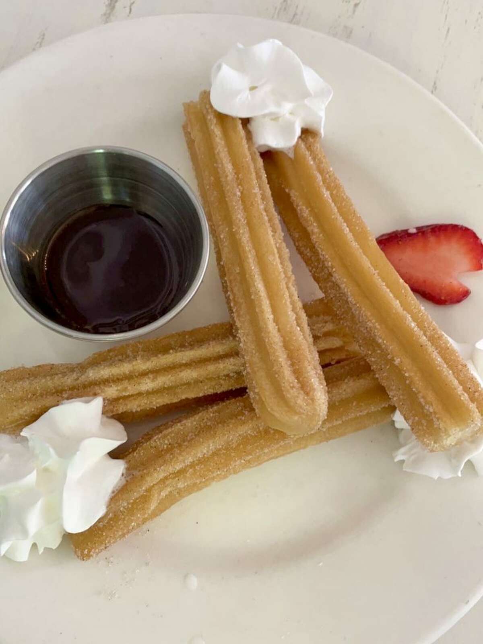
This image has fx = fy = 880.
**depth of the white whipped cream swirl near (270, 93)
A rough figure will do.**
12 in.

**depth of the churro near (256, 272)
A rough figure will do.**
11 in.

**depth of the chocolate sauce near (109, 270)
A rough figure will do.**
11 in.

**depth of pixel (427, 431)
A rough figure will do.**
11 in.

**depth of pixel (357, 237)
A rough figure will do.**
11 in.

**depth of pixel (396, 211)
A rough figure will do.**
12 in.

